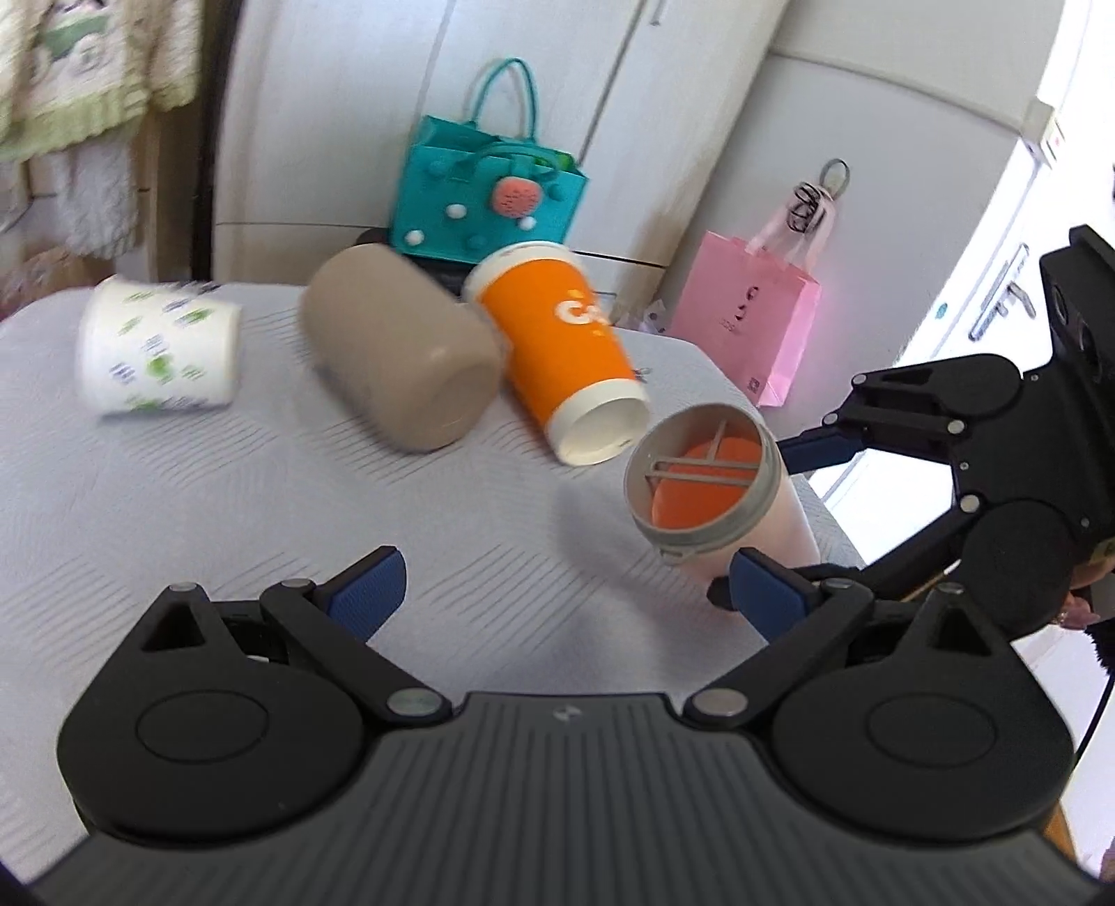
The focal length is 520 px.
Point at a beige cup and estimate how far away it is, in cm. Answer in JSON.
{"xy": [412, 357], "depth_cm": 22.6}
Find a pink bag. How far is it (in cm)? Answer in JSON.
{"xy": [745, 306], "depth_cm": 95.3}
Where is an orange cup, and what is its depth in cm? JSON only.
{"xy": [571, 372], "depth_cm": 27.7}
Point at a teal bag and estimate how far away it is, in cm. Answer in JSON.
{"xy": [478, 193], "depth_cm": 73.2}
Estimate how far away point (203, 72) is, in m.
0.548
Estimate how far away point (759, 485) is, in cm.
17.1
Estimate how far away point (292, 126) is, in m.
0.684
